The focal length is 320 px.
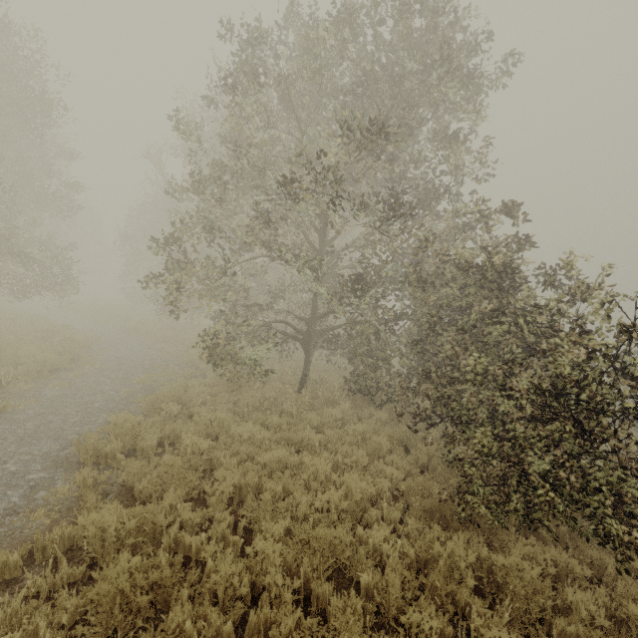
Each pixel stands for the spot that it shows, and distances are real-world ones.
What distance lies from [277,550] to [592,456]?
14.3 feet

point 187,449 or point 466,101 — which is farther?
point 466,101

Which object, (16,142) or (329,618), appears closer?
(329,618)

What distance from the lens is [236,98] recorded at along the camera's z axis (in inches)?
292

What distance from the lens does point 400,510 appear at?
19.4 ft

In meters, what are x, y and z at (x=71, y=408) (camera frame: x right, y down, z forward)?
(-6.47, 2.33, 8.33)

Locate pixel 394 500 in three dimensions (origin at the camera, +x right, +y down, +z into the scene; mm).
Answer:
(1416, 3422, 6000)

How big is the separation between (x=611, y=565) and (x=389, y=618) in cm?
378

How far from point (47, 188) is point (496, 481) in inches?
894

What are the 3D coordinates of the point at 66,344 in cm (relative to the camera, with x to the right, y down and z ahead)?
(-1033, 104, 1304)

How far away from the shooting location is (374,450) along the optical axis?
7352 mm

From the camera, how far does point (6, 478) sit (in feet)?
17.6

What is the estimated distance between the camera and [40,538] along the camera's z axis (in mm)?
3941

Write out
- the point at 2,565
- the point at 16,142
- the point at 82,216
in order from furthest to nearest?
1. the point at 82,216
2. the point at 16,142
3. the point at 2,565

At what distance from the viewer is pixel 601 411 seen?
3.87 m

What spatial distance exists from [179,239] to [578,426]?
9.59m

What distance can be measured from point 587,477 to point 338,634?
3676mm

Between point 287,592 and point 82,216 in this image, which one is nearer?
point 287,592

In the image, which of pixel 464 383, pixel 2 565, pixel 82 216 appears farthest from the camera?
pixel 82 216

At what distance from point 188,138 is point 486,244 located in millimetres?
7772

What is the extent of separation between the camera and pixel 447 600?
3965 mm

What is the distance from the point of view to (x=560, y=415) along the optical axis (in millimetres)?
4082

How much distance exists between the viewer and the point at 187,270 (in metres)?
9.84
